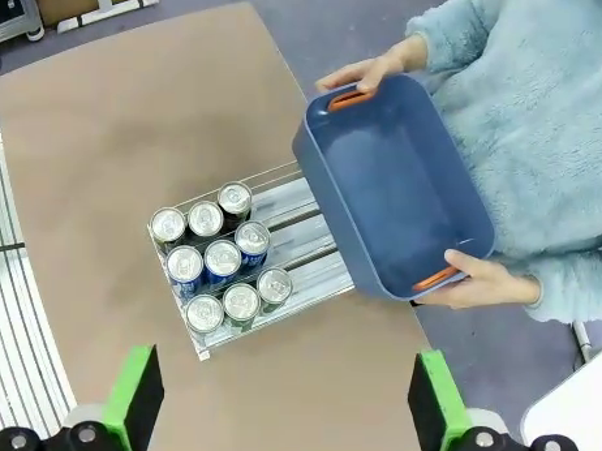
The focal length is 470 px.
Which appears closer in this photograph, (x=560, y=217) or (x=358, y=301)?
(x=560, y=217)

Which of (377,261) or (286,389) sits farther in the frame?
(286,389)

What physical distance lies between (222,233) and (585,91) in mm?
551

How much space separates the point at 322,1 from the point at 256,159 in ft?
5.446

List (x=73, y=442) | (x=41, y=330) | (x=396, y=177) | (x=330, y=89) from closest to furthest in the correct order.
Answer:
(x=73, y=442)
(x=330, y=89)
(x=396, y=177)
(x=41, y=330)

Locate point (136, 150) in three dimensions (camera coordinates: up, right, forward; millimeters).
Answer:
(139, -302, 816)

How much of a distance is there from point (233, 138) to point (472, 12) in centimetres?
48.3

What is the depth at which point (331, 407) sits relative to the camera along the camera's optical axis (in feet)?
2.428

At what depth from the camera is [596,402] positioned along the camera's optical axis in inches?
33.26

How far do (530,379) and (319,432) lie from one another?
147.5 cm

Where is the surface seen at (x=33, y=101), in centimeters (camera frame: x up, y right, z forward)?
(25.1, -53.1, 80.4)

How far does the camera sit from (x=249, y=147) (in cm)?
86.2

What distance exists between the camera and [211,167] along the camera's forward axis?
0.834m

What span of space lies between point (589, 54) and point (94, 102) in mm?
832

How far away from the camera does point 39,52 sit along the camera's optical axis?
177.0 centimetres

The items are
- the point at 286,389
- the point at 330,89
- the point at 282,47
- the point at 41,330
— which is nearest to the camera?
the point at 330,89

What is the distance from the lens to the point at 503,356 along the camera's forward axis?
1797 millimetres

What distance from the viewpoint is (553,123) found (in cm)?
50.7

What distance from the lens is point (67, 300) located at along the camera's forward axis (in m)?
0.708

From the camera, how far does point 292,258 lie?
80.6 centimetres

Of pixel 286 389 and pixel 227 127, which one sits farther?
pixel 227 127

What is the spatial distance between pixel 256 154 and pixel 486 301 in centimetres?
48.7

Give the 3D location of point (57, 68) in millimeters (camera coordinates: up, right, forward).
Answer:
(326, -497, 836)
